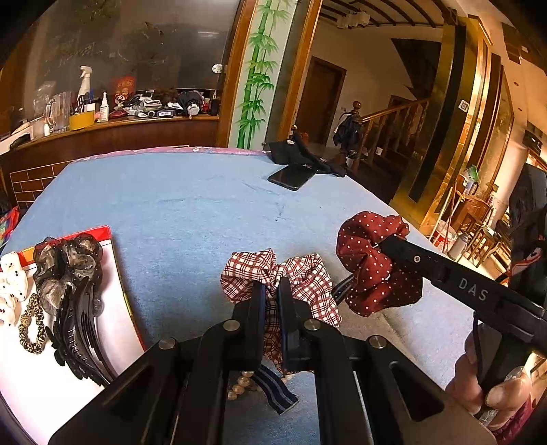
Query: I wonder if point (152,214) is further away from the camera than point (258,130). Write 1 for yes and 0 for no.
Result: 0
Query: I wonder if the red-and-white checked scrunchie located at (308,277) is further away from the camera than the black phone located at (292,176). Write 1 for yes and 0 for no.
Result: 0
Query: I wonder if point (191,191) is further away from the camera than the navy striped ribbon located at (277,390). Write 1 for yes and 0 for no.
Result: 1
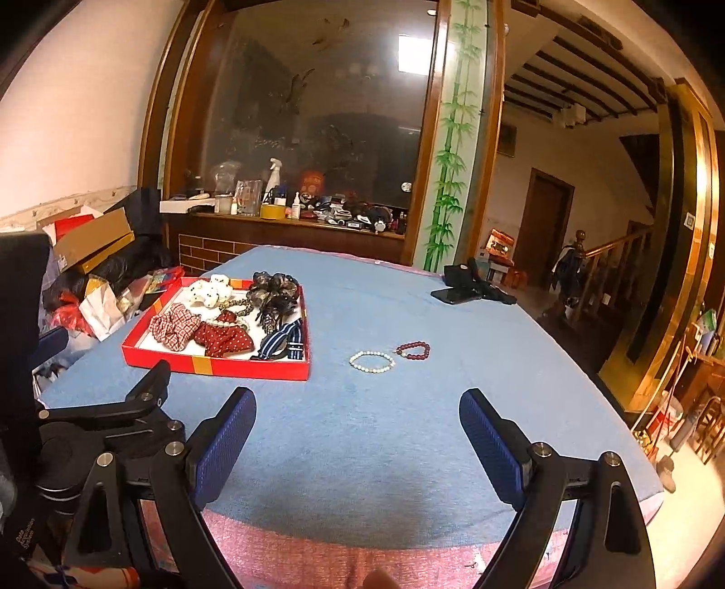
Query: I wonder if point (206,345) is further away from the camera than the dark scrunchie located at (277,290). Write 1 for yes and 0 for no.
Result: 0
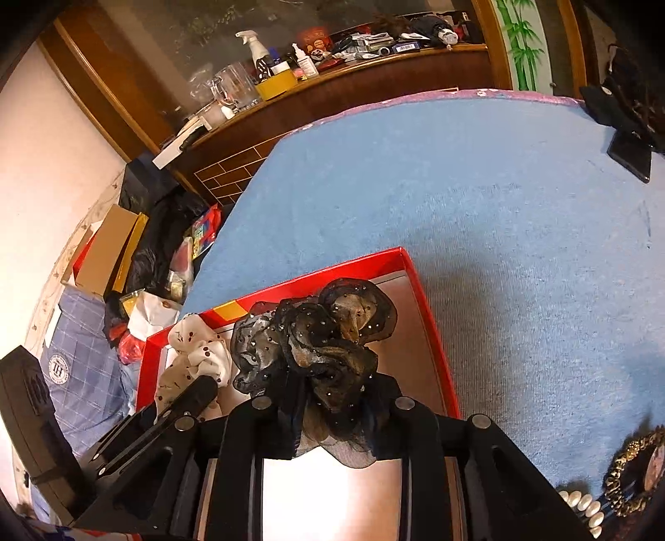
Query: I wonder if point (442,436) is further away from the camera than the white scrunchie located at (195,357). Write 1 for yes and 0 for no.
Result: 0
